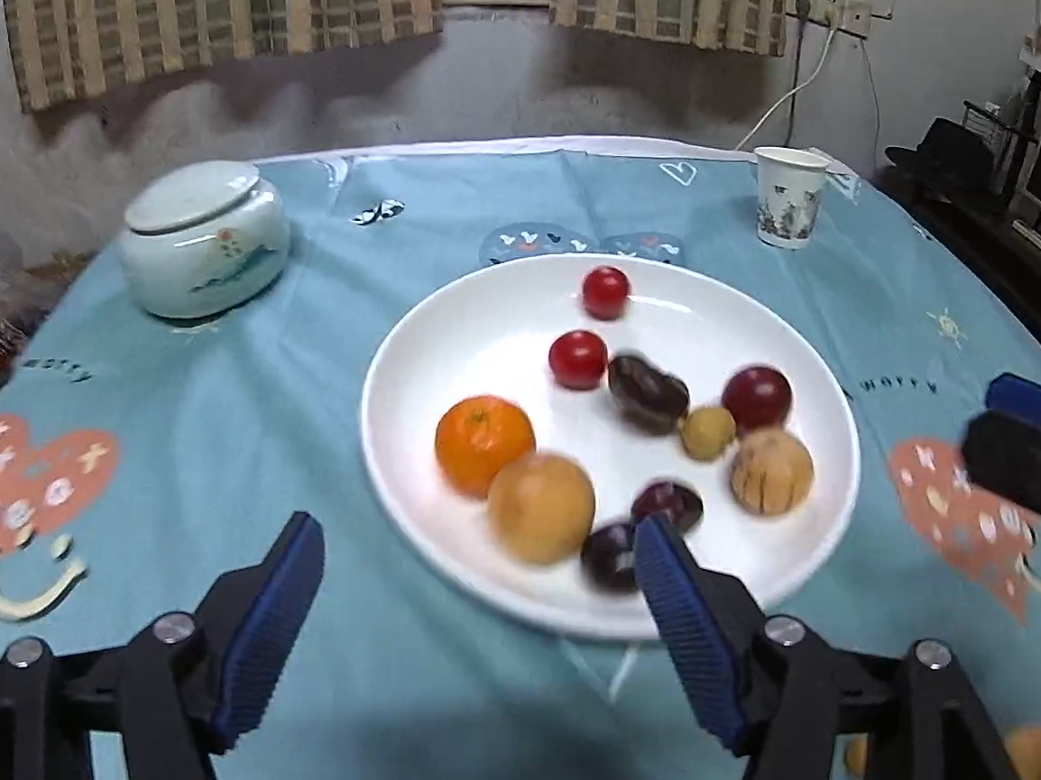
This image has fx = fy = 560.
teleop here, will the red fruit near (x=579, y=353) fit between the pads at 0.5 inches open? no
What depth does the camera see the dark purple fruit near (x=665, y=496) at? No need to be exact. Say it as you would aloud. nine inches
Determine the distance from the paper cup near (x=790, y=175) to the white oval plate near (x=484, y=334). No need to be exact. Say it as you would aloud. twelve inches
